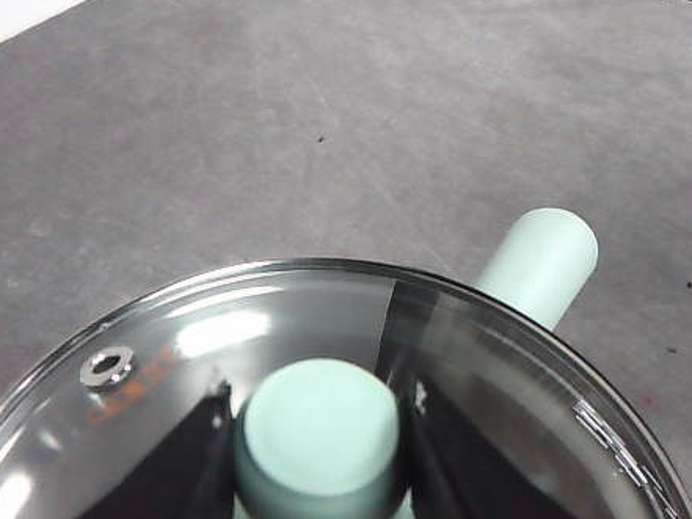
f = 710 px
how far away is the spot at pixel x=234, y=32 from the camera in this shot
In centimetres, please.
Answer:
Approximately 58.4 cm.
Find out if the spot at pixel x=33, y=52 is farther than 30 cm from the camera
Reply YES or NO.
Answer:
YES
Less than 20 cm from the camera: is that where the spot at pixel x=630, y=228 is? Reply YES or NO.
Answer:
NO
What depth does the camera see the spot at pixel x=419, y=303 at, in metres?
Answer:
Its depth is about 0.184 m.
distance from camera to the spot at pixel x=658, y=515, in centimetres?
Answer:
It's about 15.4 cm away.
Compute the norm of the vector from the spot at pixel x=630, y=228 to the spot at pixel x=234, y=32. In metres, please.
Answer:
It's about 0.347 m.
